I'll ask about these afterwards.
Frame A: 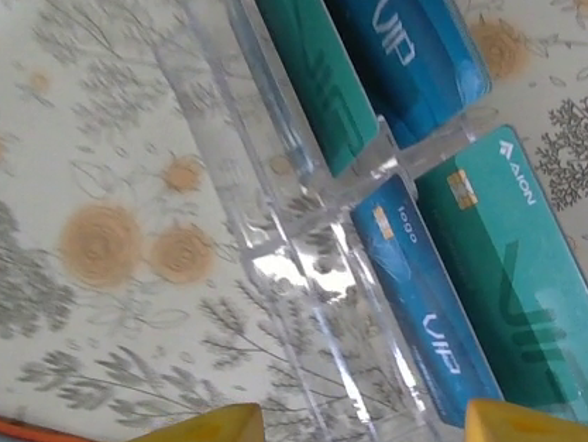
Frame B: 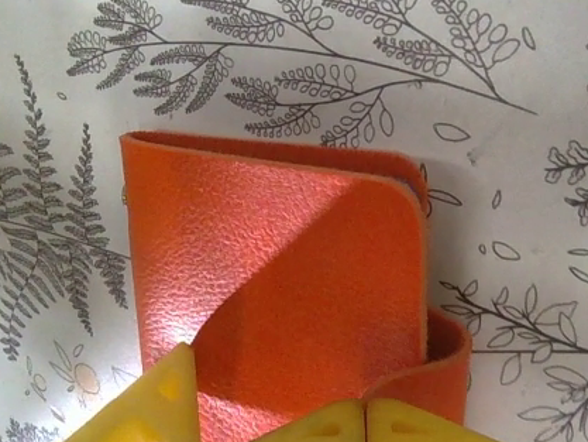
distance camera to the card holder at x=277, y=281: 11.0 centimetres
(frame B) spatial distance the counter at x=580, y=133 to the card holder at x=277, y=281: 6.2 centimetres
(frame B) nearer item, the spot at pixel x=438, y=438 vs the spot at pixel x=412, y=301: the spot at pixel x=438, y=438
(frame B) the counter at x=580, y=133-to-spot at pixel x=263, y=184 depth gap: 2.1 centimetres
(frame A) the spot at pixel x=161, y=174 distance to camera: 27.6 centimetres
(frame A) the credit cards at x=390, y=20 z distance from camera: 16.1 centimetres
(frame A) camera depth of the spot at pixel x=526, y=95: 24.1 centimetres
